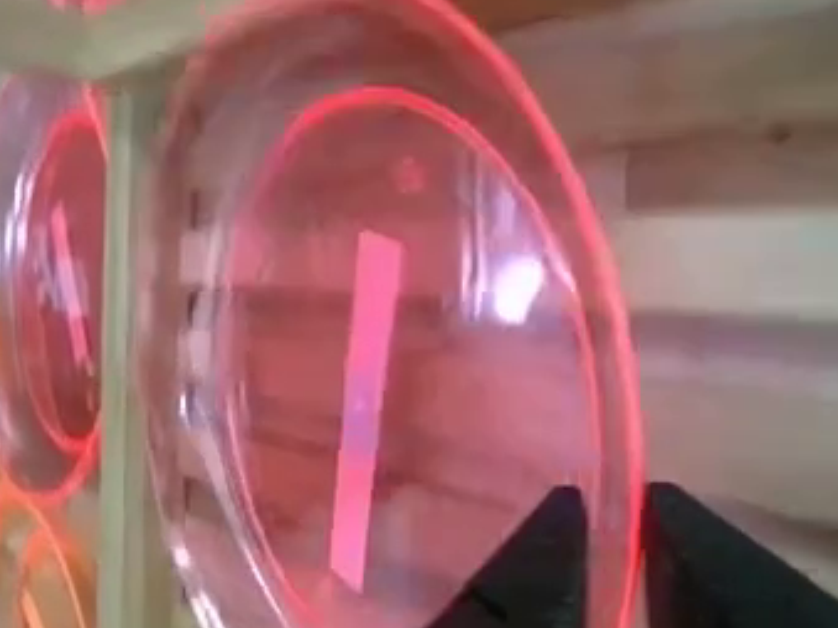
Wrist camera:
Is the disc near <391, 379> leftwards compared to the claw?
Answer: yes
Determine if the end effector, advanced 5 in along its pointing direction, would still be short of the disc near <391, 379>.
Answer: no
